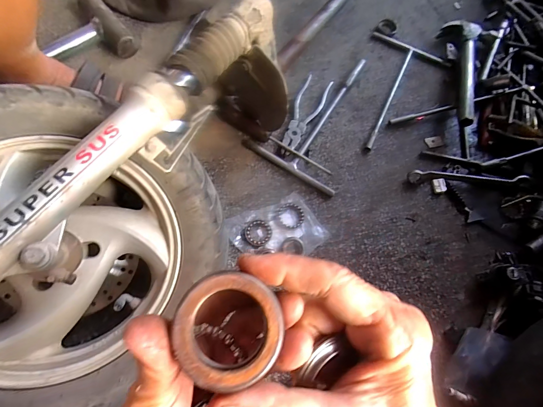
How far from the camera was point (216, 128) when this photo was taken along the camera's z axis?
565mm

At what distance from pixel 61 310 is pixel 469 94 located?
723 millimetres

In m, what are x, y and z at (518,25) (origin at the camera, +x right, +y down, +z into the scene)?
(0.541, -0.390, 0.677)

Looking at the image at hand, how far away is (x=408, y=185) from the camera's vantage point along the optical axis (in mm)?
566

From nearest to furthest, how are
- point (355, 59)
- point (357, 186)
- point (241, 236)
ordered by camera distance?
point (241, 236) → point (357, 186) → point (355, 59)

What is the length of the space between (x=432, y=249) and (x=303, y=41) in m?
0.420

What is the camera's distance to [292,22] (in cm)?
66.8

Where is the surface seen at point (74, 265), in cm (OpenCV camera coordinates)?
(-21.5, 6.8, 33.8)

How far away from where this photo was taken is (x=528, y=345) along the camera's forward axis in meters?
0.399

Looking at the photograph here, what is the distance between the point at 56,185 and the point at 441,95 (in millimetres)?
678

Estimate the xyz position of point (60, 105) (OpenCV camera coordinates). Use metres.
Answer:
(-0.239, -0.111, 0.350)

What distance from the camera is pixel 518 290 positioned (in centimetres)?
48.9

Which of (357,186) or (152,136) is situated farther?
(357,186)

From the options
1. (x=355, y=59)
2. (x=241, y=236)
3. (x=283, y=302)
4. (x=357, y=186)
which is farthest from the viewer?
(x=355, y=59)

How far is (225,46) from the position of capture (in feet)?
1.236

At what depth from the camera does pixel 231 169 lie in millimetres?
547

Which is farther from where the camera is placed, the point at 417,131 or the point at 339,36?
the point at 339,36

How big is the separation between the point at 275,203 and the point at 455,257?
321mm

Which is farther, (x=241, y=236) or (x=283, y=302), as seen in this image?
(x=241, y=236)

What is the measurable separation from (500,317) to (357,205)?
0.911ft

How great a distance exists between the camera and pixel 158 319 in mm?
130

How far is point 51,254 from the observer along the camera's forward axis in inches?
11.26

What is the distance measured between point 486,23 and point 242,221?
0.725m
